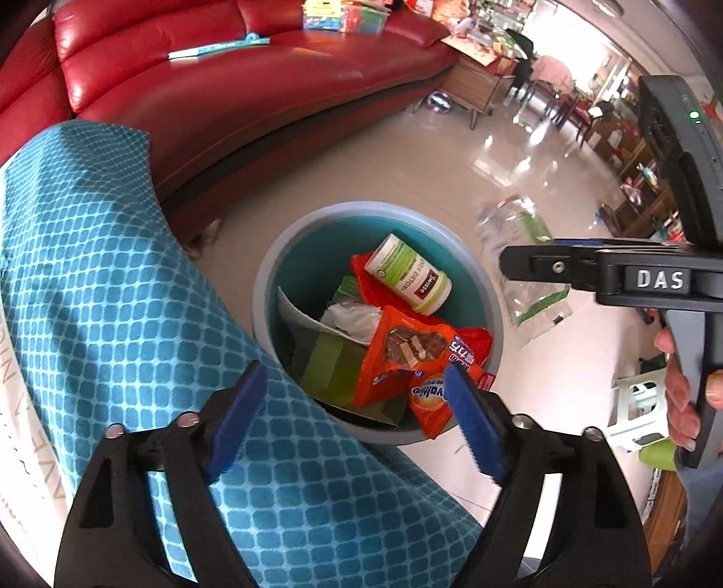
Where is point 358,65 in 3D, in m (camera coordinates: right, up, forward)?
(0.015, 0.700, 0.638)

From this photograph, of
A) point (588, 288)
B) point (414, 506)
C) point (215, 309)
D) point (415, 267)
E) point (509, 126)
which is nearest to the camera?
point (588, 288)

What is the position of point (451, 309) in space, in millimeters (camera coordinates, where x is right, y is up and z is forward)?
(113, -17, 305)

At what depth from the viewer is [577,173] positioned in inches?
68.78

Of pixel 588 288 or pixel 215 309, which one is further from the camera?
pixel 215 309

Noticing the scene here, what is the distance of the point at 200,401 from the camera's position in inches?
4.09

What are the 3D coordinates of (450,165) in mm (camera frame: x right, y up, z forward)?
(443, 587, 1115)

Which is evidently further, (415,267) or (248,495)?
(415,267)

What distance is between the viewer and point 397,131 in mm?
1152

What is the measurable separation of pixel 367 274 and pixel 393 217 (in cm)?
6.7

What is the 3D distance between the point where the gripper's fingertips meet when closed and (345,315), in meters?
0.105

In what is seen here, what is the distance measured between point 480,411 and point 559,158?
275.4 cm

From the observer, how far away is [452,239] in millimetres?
279

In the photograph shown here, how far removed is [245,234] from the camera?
723mm

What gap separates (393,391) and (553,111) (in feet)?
13.861

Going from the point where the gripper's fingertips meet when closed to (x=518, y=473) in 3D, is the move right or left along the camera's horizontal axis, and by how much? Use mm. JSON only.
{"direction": "right", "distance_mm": 41}

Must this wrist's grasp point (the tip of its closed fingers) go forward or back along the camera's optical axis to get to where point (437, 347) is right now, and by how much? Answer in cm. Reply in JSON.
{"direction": "forward", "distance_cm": 7.4}

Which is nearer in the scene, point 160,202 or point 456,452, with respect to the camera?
point 160,202

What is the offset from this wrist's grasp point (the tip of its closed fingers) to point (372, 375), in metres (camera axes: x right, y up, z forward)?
(0.015, -0.027, 0.077)

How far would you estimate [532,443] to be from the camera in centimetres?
5.7

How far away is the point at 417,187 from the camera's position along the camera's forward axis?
0.974 meters

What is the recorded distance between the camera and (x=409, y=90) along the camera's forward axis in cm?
97.5

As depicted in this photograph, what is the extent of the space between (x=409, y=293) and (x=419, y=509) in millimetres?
208

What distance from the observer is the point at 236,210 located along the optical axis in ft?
2.467

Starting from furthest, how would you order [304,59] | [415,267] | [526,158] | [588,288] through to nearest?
1. [526,158]
2. [304,59]
3. [415,267]
4. [588,288]

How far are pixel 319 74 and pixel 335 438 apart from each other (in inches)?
30.06

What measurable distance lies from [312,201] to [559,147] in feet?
9.078
